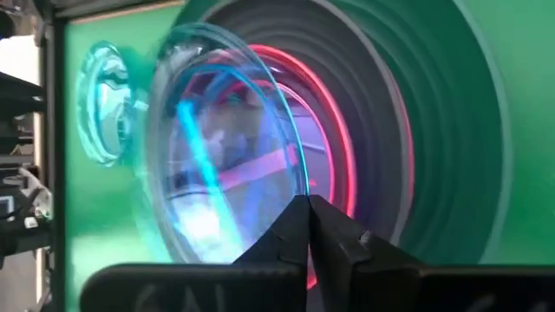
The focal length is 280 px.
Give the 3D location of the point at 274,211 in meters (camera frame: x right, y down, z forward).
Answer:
(-0.002, 0.027, 0.139)

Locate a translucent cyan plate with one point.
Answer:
(230, 147)

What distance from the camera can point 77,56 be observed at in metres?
0.42

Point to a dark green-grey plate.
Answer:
(434, 130)

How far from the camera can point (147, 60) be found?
30.2cm

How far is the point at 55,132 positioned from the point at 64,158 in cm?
4.7

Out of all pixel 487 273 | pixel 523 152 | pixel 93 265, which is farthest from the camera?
pixel 93 265

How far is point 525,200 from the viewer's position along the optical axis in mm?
118

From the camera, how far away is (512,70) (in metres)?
0.12

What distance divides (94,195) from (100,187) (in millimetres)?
25

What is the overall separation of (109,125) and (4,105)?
108mm

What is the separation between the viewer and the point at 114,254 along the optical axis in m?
0.39

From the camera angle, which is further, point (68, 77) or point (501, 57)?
point (68, 77)

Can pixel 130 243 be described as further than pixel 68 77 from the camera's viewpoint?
No

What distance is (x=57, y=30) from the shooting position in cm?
43.6

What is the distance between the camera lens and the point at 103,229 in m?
0.41

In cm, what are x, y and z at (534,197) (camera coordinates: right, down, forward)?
(10.7, 1.7, 11.6)

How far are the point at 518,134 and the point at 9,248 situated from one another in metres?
0.63

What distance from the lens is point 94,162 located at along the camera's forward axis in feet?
1.34
